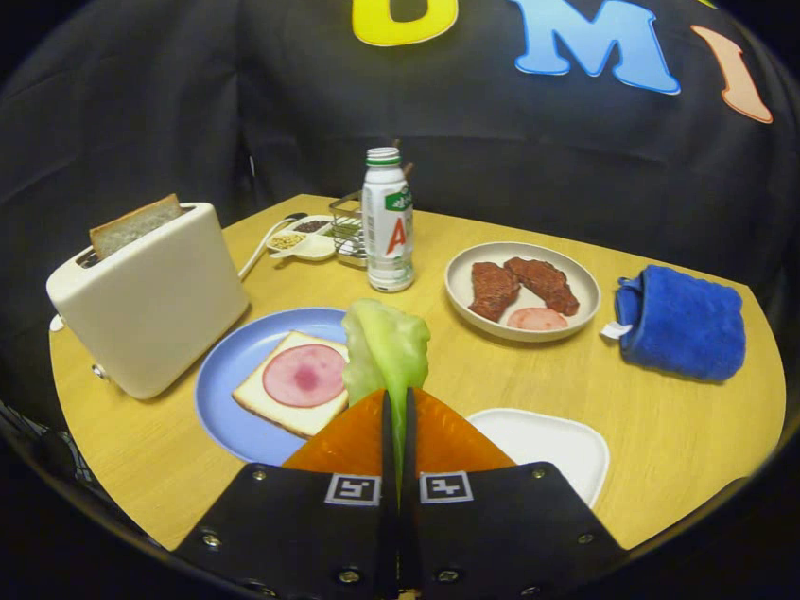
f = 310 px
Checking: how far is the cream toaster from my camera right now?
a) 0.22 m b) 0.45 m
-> a) 0.22 m
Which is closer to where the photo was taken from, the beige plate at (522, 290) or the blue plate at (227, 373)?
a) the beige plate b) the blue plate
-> b) the blue plate
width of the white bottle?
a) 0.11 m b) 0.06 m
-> b) 0.06 m
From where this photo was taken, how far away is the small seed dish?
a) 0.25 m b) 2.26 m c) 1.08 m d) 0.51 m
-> d) 0.51 m
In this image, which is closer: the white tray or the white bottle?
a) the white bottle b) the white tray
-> b) the white tray
